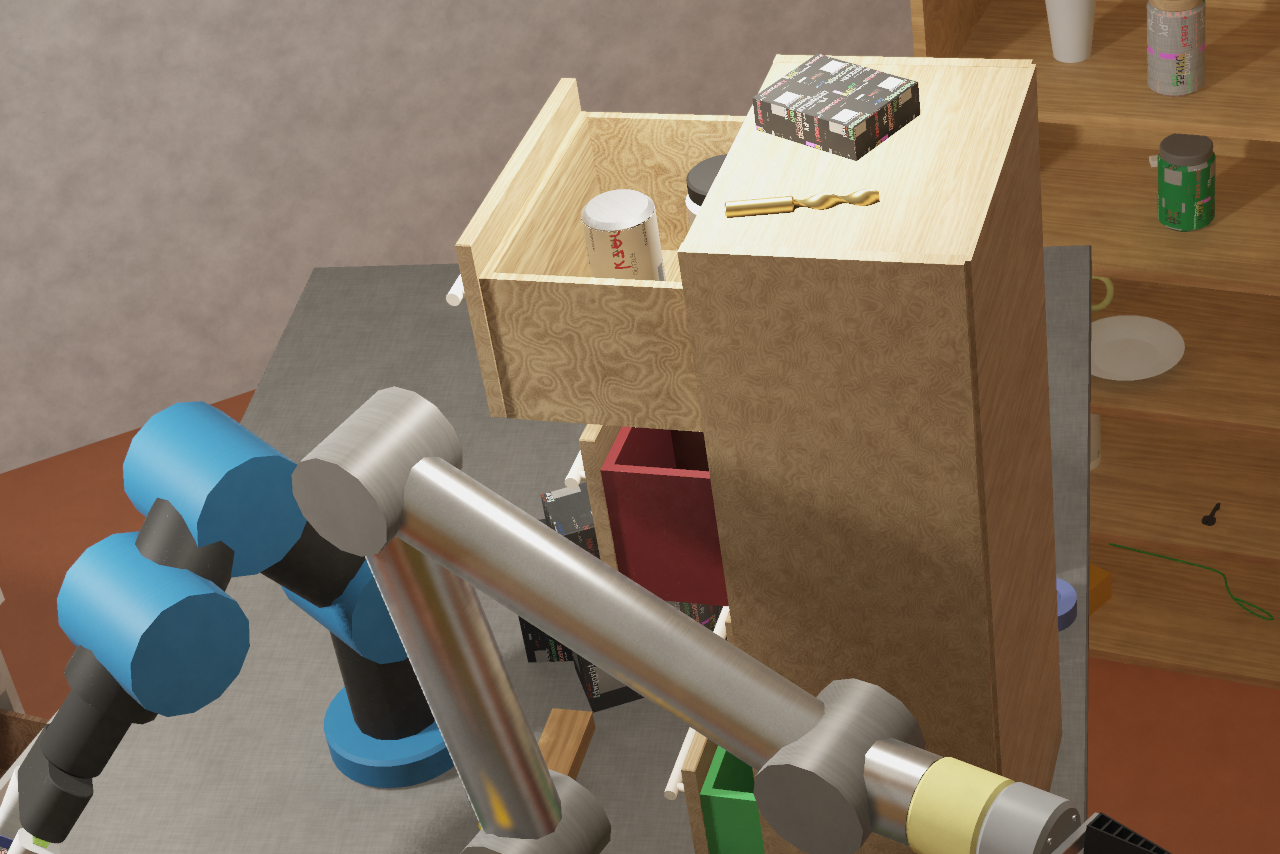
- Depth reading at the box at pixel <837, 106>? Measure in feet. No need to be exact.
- Around 5 feet
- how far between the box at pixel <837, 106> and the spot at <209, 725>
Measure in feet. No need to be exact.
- Around 3 feet
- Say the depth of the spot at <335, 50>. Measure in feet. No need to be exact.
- Around 14 feet
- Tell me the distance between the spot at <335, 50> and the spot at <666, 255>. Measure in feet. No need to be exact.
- Around 8 feet
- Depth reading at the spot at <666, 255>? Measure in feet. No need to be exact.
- Around 6 feet
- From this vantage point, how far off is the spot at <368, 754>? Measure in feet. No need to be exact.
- Around 7 feet
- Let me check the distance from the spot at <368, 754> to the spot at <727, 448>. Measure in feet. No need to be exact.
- Around 2 feet
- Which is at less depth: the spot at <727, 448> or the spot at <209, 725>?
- The spot at <727, 448>
